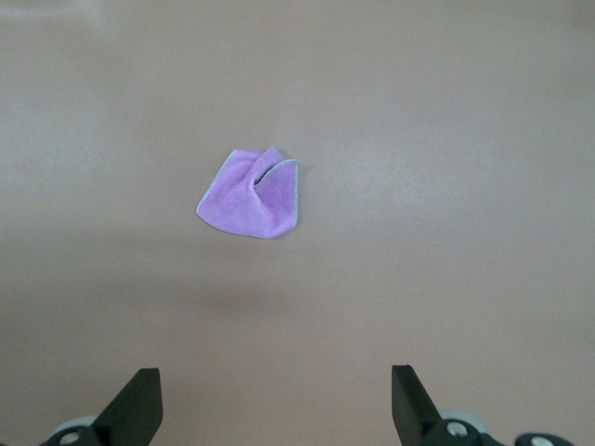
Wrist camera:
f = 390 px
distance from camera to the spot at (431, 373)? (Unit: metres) 0.622 m
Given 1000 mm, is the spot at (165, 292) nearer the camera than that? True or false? true
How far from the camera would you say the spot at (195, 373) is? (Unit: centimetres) 62.8 cm
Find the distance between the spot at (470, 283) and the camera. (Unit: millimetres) 613 mm
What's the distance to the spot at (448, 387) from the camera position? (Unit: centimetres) 62.3 cm
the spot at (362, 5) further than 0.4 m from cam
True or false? true
